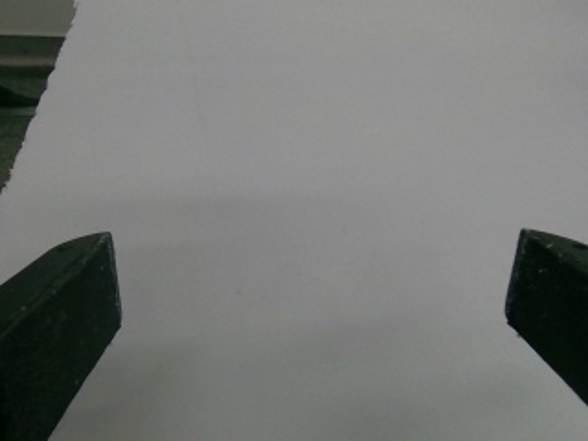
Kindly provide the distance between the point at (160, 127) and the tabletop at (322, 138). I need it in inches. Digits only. 3.9
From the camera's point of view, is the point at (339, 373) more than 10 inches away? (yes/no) no
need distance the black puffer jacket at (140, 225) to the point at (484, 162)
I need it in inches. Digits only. black puffer jacket not visible
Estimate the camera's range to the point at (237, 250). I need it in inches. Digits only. 7.5
